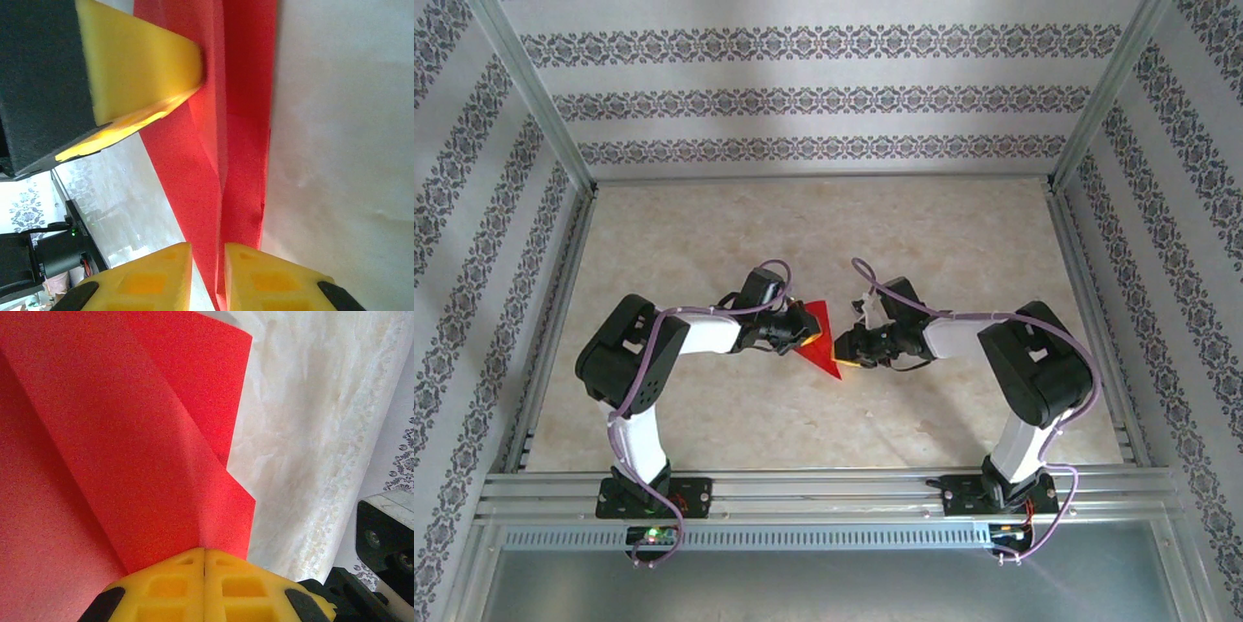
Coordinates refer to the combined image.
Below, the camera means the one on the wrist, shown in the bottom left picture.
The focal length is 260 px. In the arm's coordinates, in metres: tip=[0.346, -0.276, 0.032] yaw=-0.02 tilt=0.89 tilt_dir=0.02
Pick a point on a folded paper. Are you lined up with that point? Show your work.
Folded paper: at (129, 440)
Going straight down, the gripper lands at: (175, 543)
Offset right in the picture ≈ -0.018 m
Offset up in the picture ≈ 0.049 m
Picture right, in the arm's axes = (cos(yaw), sin(yaw)) = (cos(-0.02), sin(-0.02)) = (1.000, -0.020)
Picture up, in the arm's axes = (-sin(yaw), cos(yaw)) = (0.020, 1.000)
Move = offset right × picture right + offset up × picture up = -0.018 × (1.000, -0.020) + 0.049 × (0.020, 1.000) = (-0.017, 0.049) m
Target = tip + move = (0.346, -0.276) + (-0.017, 0.049) = (0.329, -0.227) m
Length of the move = √((-0.017)² + 0.049²) = 0.052 m
Lined up (within 0.02 m)? 0.052 ≥ 0.02, so no
